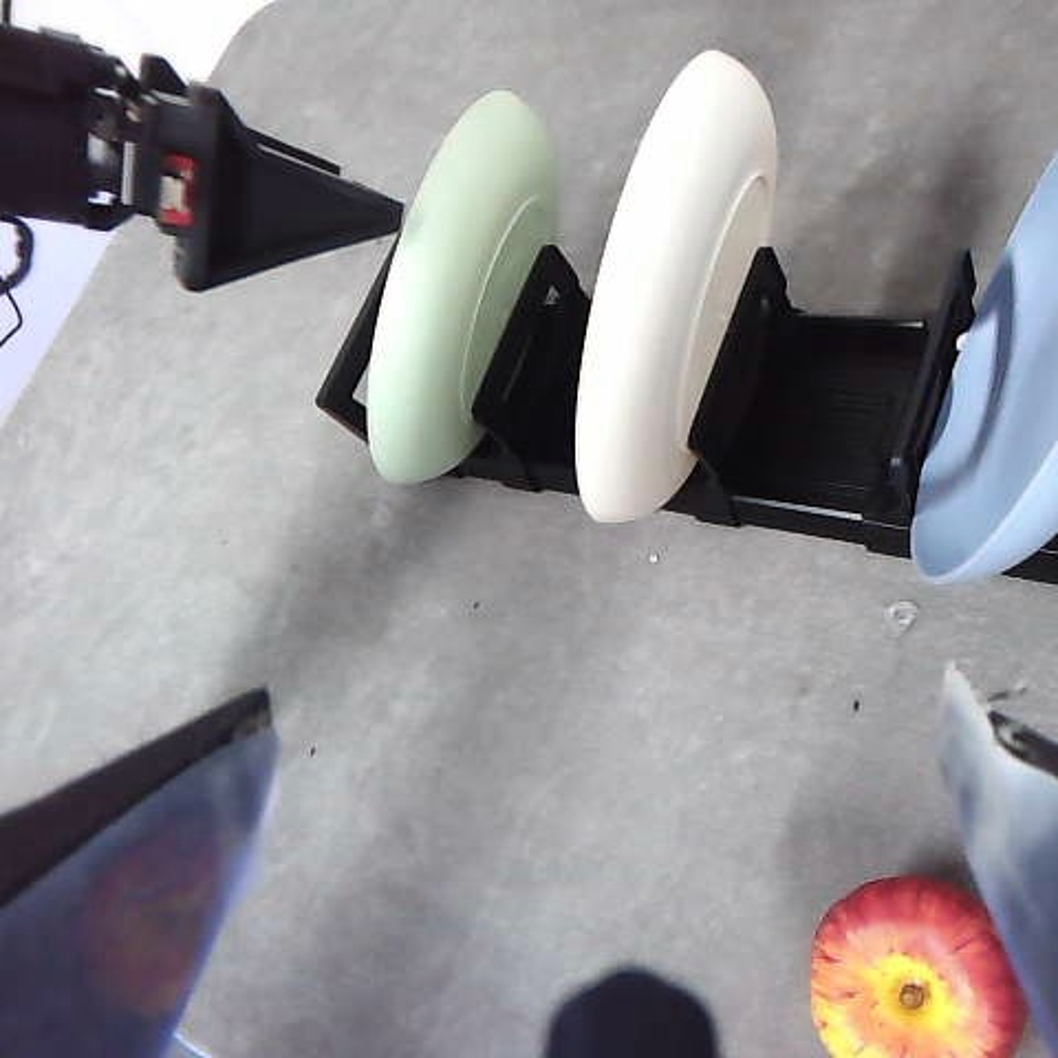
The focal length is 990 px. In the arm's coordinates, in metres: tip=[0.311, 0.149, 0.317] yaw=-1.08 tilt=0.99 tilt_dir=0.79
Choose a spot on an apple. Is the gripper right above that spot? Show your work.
Apple: pixel (911, 968)
Spot straight below the gripper: (917, 971)
Offset right in the image ≈ -0.002 m
Offset up in the image ≈ 0.001 m
Image right, in the arm's axes = (cos(yaw), sin(yaw)) = (cos(-1.08), sin(-1.08)) = (0.471, -0.882)
Image up, in the arm's axes = (-sin(yaw), cos(yaw)) = (0.882, 0.471)
Move = offset right × image right + offset up × image up = -0.002 × (0.471, -0.882) + 0.001 × (0.882, 0.471) = (0.000, 0.002) m
Goal = tip + move = (0.311, 0.149) + (0.000, 0.002) = (0.311, 0.151) m
Length of the move = √(0.000² + 0.002²) = 0.002 m
Lined up (within 0.02 m)? 0.002 < 0.02, so yes
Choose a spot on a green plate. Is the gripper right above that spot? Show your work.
Green plate: pixel (479, 221)
Spot straight below the gripper: (917, 971)
Offset right in the image ≈ -0.127 m
Offset up in the image ≈ 0.298 m
Image right, in the arm's axes = (cos(yaw), sin(yaw)) = (cos(-1.08), sin(-1.08)) = (0.471, -0.882)
Image up, in the arm's axes = (-sin(yaw), cos(yaw)) = (0.882, 0.471)
Move = offset right × image right + offset up × image up = -0.127 × (0.471, -0.882) + 0.298 × (0.882, 0.471) = (0.203, 0.252) m
Goal = tip + move = (0.311, 0.149) + (0.203, 0.252) = (0.514, 0.401) m
Length of the move = √(0.203² + 0.252²) = 0.324 m
Lined up (within 0.02 m)? 0.324 ≥ 0.02, so no
